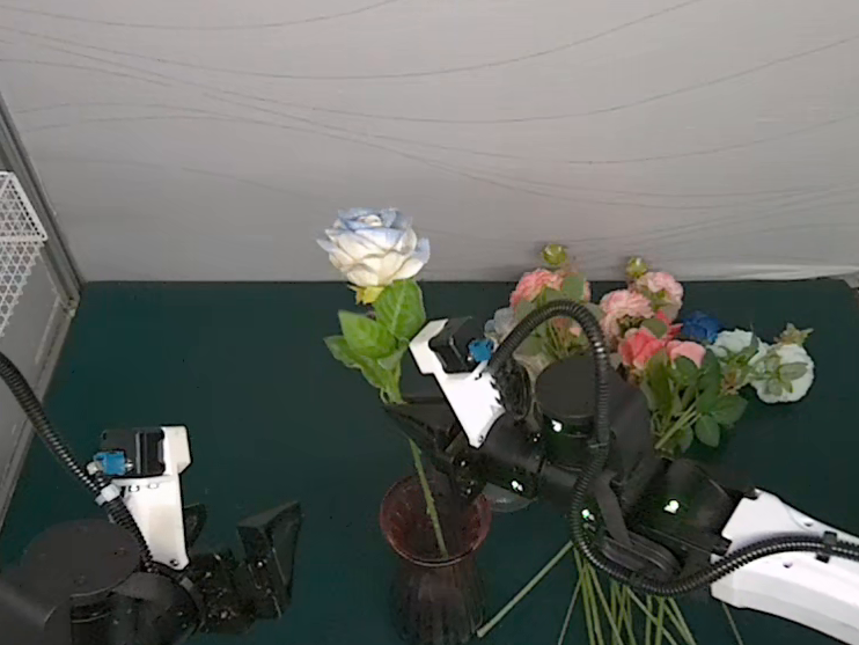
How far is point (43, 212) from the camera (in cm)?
115.8
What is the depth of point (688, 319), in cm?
113.6
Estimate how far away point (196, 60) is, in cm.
100.4
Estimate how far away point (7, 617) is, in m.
0.424
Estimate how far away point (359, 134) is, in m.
1.096
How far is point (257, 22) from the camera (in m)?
0.971
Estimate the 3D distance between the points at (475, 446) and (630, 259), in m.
0.669
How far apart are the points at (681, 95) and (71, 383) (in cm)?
86.7
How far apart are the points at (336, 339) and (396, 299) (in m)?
0.066
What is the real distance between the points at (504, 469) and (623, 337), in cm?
52.2
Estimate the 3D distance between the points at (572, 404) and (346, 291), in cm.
19.4
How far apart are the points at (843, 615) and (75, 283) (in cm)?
112.3
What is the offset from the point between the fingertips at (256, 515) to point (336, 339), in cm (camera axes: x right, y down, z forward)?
5.8, -13.5, 2.3
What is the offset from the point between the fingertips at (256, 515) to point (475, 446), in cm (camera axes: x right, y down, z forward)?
16.6, -5.5, -1.7
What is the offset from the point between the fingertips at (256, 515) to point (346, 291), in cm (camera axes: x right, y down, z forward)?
7.0, -17.0, -1.4
